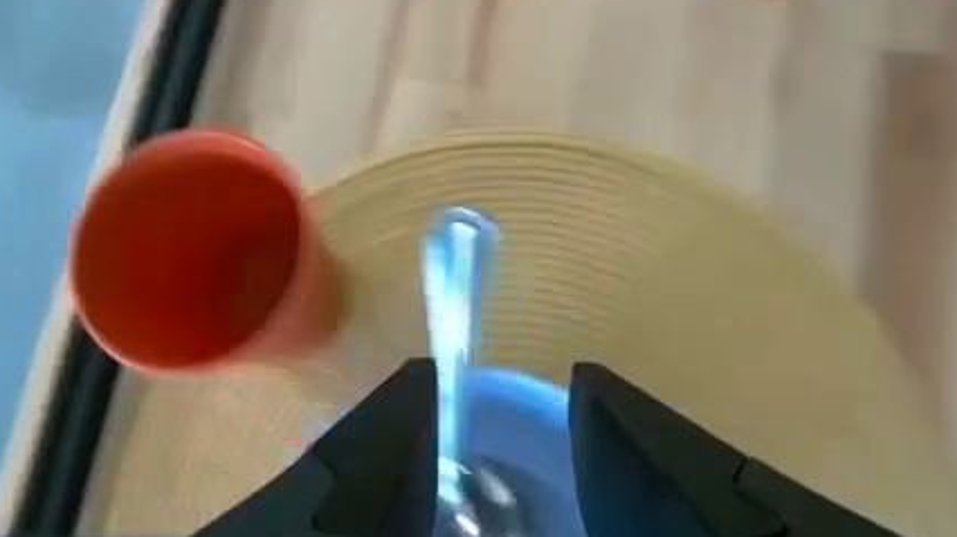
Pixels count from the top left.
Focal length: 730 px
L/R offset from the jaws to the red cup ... left by 11 centimeters
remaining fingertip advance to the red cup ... 19 centimeters
